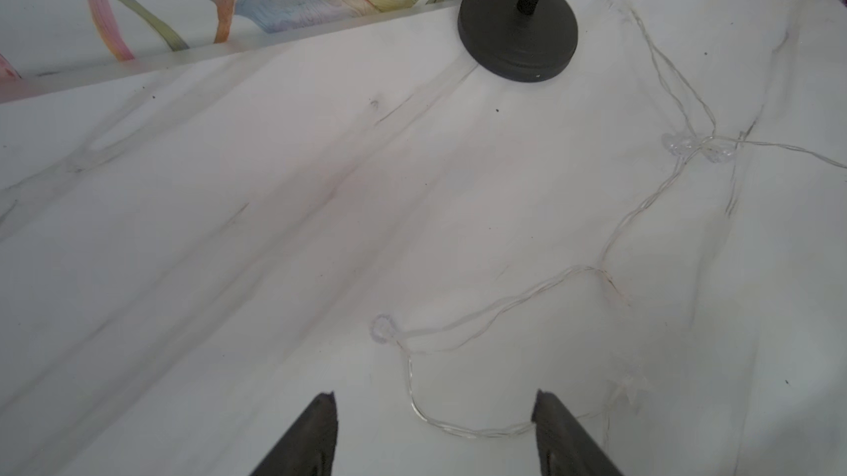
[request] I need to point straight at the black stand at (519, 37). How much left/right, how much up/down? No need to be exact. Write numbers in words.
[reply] seventy millimetres to the right; ninety-three millimetres up
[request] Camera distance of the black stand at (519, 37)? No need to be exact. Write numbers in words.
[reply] two hundred eighty-five millimetres
